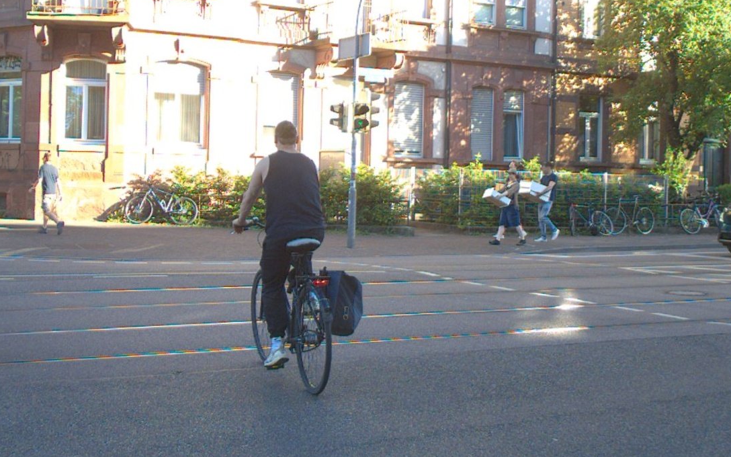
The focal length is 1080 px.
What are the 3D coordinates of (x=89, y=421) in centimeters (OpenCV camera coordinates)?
(-156, 104, 615)

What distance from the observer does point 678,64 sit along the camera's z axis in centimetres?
3059

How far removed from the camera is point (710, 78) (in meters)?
28.9

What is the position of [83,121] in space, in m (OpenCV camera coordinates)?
(-6.84, -2.48, 26.08)

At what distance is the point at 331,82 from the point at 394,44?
197 centimetres

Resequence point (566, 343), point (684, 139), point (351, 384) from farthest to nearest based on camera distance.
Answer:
point (684, 139) > point (566, 343) > point (351, 384)

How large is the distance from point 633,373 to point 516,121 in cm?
2493

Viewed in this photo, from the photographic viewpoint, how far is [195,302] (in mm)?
12254

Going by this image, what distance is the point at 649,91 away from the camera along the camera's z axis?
103 ft

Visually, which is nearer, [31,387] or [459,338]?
[31,387]

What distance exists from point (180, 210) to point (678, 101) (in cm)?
1393

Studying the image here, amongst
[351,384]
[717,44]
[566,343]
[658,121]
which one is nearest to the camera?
[351,384]

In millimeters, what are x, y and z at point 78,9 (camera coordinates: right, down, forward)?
(-6878, -5005, 25592)

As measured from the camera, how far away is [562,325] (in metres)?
11.2

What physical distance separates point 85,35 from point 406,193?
32.1ft

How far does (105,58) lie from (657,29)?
46.9 feet

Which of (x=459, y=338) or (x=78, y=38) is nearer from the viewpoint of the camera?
(x=459, y=338)

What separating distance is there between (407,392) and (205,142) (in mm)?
20623

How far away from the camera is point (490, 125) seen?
3202cm

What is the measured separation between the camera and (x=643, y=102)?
3099 centimetres

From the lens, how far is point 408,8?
1197 inches

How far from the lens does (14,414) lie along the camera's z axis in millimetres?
6208

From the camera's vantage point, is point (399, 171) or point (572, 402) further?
point (399, 171)
